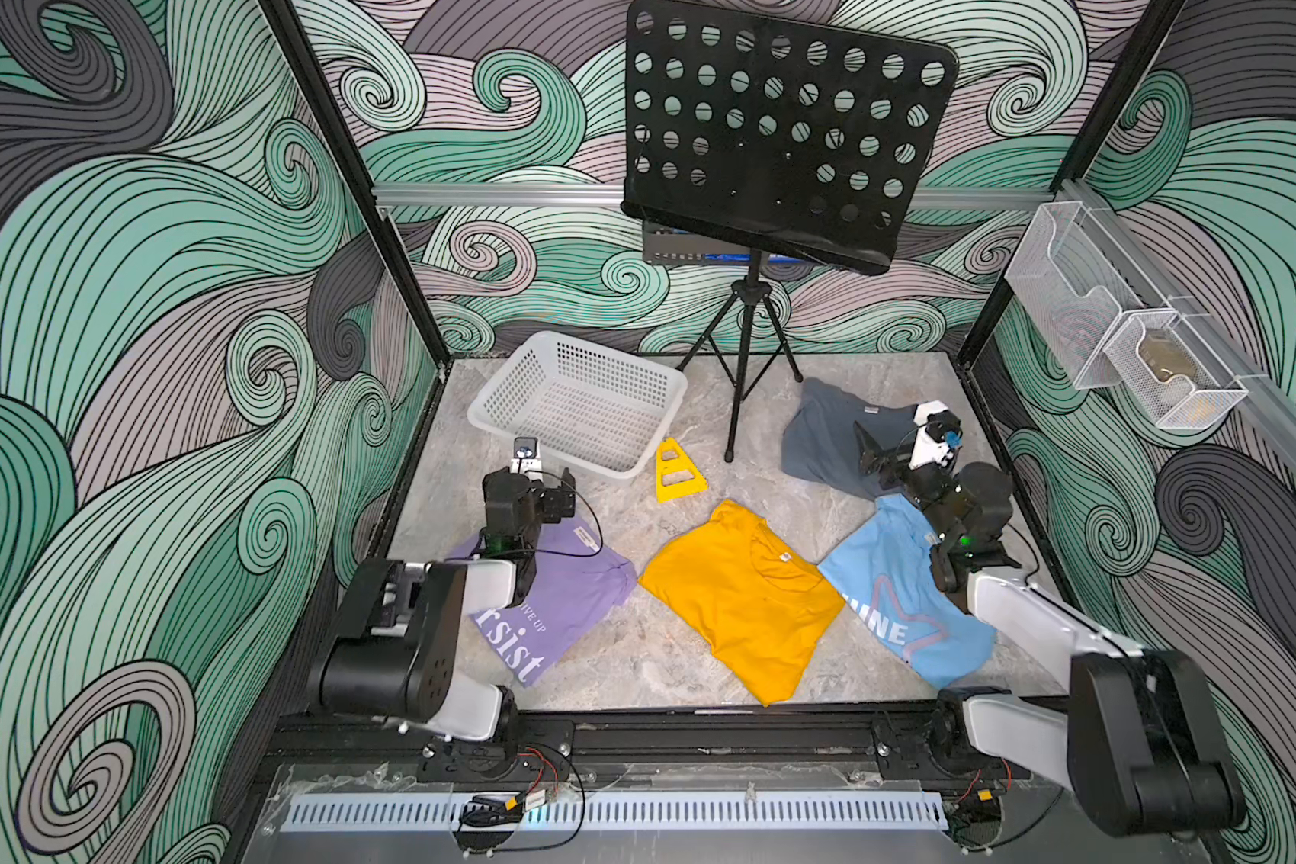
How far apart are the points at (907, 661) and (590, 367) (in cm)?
76.4
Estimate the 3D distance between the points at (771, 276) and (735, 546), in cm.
54.4
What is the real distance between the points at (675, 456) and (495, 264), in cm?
52.3
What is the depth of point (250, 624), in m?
0.722
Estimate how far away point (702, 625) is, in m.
0.839
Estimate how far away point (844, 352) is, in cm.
127.5
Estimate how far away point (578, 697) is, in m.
0.796
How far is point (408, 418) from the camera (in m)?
1.141
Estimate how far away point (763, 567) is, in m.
0.918
